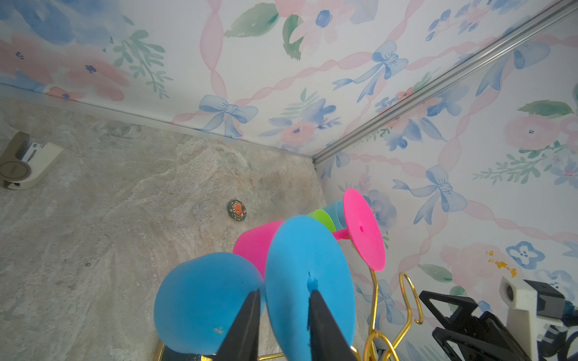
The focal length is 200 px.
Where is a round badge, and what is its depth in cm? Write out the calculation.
Position in the image: (237, 212)
Opposite edges: (235, 199), (238, 220)
Size in pixels = √((238 - 235)² + (220 - 199)²) = 21 px
Physical size ≈ 4.7 cm
Depth = focal length · physical size / size in pixels = 200 · 4.7 / 21 = 44.8 cm
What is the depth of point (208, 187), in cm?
43.8
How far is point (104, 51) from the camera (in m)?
0.289
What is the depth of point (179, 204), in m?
0.381
